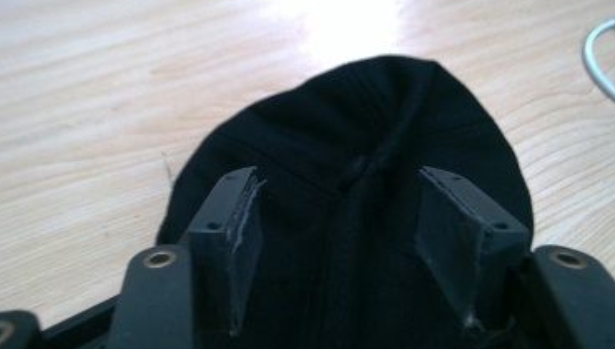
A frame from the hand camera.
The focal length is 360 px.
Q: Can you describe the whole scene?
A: A black, stitched piece of fabric that looks like a cap rests on a pale wood-grain surface. Two dark gripper fingers with round metal fasteners reach in from the bottom of the view. Light reflects off the surface near the top, and part of a pale cable shows at the upper right.
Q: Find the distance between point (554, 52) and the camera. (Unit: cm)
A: 29.8
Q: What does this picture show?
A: It shows a dark fabric item, which looks like a cap, on a light wood-grain surface between the two black jaws of a gripper.
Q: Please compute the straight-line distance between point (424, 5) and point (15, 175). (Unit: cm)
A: 34.6
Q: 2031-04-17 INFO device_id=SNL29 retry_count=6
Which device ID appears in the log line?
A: SNL29
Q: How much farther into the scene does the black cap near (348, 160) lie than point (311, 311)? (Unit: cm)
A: 4.8
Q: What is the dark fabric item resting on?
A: It is resting on a light wood-grain surface.
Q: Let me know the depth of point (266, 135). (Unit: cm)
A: 23.5
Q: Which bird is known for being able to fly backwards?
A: The hummingbird
